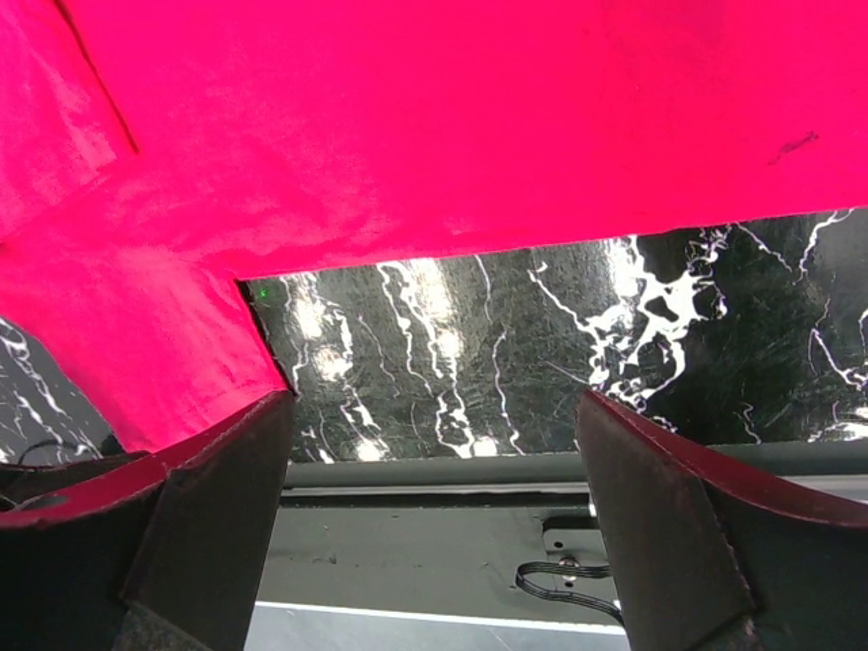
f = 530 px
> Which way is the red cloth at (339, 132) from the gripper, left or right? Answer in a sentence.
For the red cloth, it's left.
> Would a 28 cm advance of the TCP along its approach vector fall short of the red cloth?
No.
